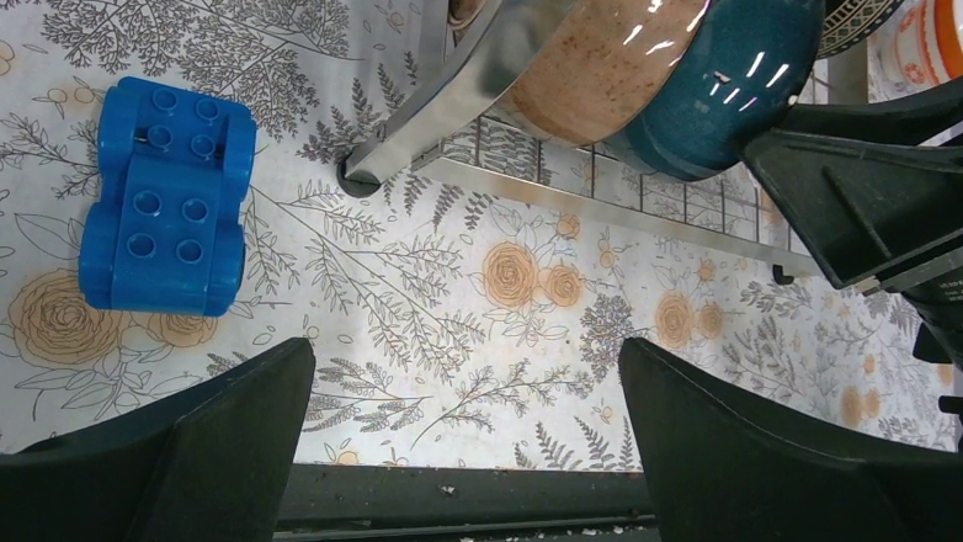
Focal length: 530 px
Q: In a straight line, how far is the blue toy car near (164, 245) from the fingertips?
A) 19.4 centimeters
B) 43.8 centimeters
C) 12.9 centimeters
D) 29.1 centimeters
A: C
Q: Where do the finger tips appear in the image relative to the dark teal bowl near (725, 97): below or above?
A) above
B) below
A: B
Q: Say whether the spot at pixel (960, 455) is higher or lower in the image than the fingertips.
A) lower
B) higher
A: A
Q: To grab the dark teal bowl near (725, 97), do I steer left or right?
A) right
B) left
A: A
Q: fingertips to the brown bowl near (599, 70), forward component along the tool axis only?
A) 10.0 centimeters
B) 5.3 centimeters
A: A
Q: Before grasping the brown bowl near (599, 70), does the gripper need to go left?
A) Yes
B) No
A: B
